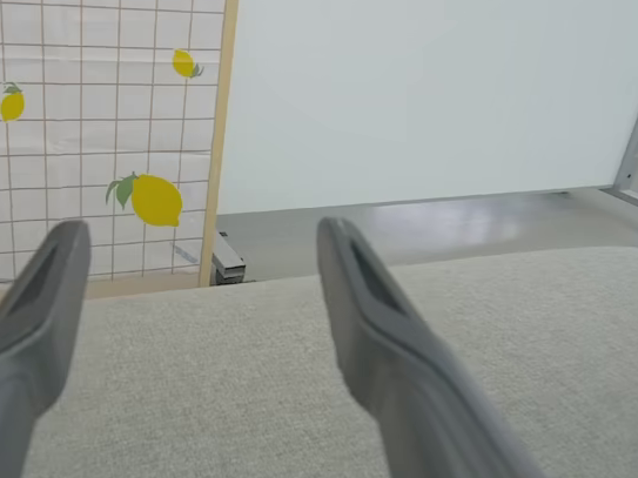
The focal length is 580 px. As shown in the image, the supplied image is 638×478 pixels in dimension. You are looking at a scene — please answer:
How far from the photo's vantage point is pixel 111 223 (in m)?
0.82

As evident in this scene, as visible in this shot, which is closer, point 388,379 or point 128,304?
point 388,379

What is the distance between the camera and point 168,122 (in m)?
0.79

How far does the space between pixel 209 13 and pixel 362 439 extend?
0.63 metres

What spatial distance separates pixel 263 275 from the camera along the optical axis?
1121 mm

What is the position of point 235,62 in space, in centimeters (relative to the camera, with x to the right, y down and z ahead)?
(-13.5, -29.7, 93.5)

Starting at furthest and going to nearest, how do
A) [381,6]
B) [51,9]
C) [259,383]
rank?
[381,6] > [51,9] > [259,383]

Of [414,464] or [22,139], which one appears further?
[22,139]

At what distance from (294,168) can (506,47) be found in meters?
0.49

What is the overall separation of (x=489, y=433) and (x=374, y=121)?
1.10m

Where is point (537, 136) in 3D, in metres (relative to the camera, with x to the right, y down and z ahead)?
(0.469, -0.231, 1.381)

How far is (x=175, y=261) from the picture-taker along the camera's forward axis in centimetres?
90.2

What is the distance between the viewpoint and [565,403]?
0.34m

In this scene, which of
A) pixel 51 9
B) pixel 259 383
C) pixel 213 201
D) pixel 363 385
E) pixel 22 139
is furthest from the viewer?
pixel 213 201

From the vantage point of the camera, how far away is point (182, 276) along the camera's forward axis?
0.92 m

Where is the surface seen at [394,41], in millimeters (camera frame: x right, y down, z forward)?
(134, -362, 1073)

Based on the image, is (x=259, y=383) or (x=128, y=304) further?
(x=128, y=304)

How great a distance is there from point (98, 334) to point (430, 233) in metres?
1.14

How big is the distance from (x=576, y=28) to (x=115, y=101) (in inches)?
38.86

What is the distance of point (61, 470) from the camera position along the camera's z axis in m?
0.22

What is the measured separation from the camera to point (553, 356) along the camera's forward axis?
0.38m

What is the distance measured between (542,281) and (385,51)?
0.70 m

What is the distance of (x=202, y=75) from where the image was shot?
781mm
